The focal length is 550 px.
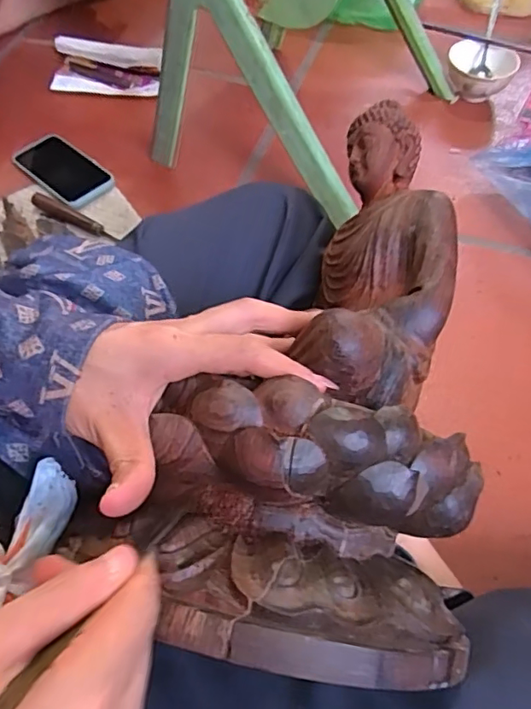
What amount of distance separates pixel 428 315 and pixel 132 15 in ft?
3.193

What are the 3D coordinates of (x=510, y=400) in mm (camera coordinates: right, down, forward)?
(267, 50, 578)

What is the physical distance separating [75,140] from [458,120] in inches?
22.88

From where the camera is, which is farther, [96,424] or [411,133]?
[411,133]

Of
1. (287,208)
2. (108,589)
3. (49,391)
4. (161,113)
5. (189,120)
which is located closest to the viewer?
(108,589)

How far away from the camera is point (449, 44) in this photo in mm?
853

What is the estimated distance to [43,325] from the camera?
0.863 ft

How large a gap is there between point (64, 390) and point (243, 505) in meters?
0.102

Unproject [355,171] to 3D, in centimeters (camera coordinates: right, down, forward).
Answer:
(6.7, -13.5, 40.4)

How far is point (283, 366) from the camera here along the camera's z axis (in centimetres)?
26.2

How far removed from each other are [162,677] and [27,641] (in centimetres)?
11.4

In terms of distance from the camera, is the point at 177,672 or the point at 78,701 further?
the point at 177,672

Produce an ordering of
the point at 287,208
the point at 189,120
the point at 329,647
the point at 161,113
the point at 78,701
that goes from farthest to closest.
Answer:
the point at 189,120, the point at 161,113, the point at 287,208, the point at 329,647, the point at 78,701

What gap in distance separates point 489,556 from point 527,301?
30.8 centimetres

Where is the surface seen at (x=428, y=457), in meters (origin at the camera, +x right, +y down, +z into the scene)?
(0.080, 0.051, 0.262)

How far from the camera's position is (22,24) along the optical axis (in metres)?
0.989

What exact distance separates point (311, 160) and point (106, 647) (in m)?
0.609

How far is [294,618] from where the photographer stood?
0.727 feet

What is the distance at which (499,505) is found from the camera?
1.727ft

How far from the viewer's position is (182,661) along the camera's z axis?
27.5 cm

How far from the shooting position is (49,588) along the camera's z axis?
0.192 metres

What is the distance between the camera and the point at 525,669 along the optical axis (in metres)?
0.281

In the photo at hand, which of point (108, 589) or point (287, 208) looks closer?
point (108, 589)
